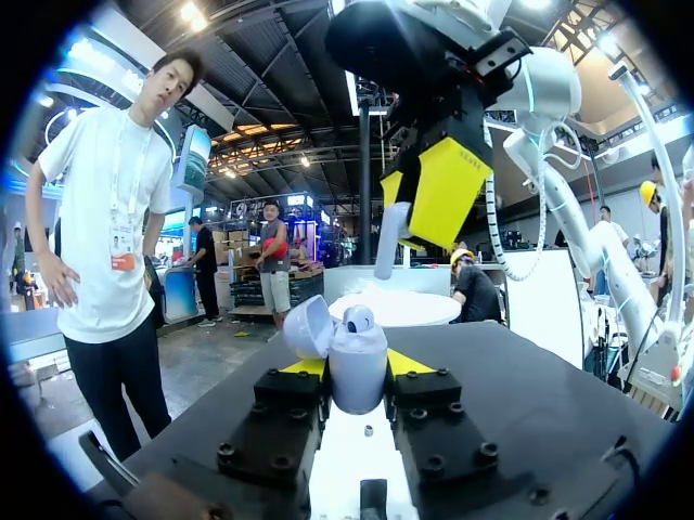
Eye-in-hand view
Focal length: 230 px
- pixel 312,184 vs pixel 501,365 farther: Pixel 312,184
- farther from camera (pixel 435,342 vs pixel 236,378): Pixel 435,342
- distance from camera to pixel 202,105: 216.4 centimetres
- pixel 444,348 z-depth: 47.9 centimetres
